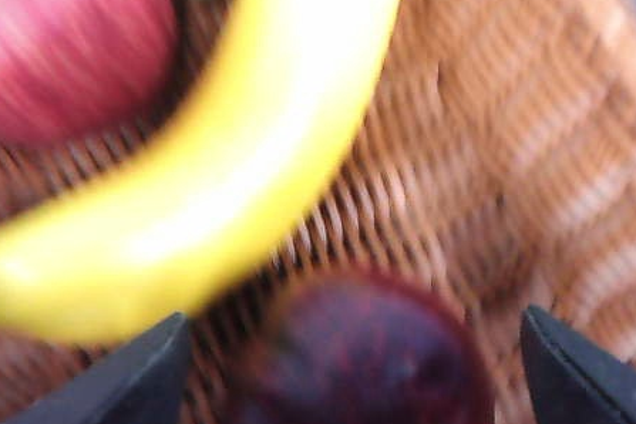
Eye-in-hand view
### How far forward of the tool tip is the banana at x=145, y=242, along the tool axis? (Unit: cm) Number only.
2.5

### Need the vertical delta between the gripper's pointing axis and the red apple at x=36, y=23 in tool coordinates. (Unit: cm)
5.1 up

### The plum — how much sideways and how much up or down to line up? (Unit: cm)
0.1 to the left / 1.5 down

### pointing at the banana: required horizontal and vertical move
(Unit: cm)
4.8 to the left / 0.6 up

